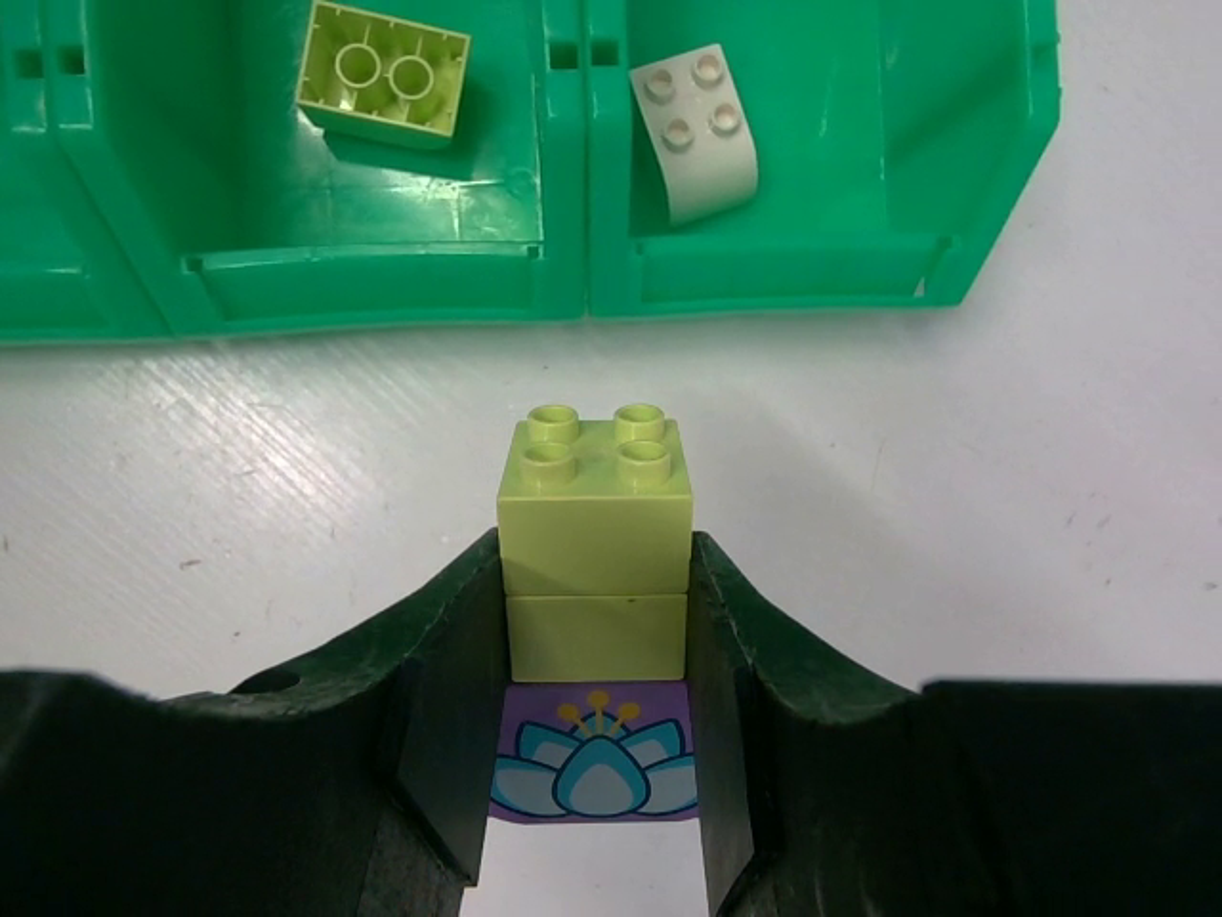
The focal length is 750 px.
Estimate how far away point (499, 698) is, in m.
0.126
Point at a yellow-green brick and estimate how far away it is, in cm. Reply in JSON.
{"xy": [596, 491], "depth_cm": 12.2}
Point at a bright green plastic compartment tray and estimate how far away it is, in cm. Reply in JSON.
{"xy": [176, 205], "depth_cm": 19.8}
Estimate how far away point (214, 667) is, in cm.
25.2
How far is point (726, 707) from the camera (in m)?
0.078
